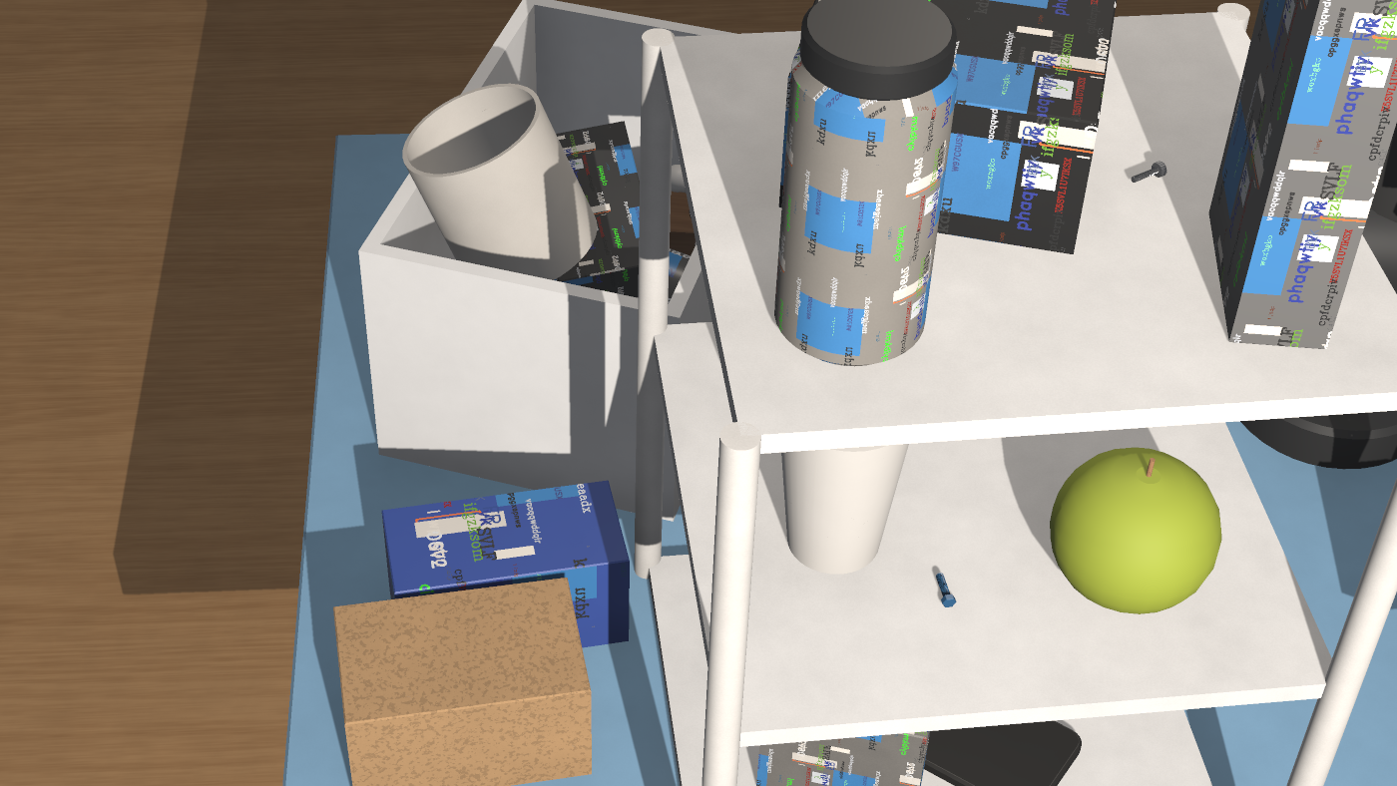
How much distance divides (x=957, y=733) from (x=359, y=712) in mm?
336

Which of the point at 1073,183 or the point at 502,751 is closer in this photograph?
the point at 1073,183

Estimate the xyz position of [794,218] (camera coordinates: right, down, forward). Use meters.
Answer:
(0.038, -0.069, 0.832)

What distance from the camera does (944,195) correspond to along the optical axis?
3.029 ft

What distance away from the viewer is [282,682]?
2263mm

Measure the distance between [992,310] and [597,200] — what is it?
523mm

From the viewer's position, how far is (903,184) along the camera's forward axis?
2.636 feet

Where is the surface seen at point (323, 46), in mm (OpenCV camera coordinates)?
(-561, -519, 3162)

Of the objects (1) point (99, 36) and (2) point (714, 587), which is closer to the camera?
(2) point (714, 587)

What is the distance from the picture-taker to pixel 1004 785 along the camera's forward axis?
1.173 meters

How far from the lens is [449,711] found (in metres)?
1.131

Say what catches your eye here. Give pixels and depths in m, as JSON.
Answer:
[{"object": "jar", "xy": [864, 177], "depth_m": 0.799}]

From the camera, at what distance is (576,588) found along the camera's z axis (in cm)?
122.4

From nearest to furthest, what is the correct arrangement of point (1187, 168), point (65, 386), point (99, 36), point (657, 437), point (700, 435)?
1. point (1187, 168)
2. point (700, 435)
3. point (657, 437)
4. point (65, 386)
5. point (99, 36)

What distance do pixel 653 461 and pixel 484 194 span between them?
0.191m

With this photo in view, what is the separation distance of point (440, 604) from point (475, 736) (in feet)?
0.263

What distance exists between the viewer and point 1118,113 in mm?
1012

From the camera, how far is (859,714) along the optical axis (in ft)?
3.205
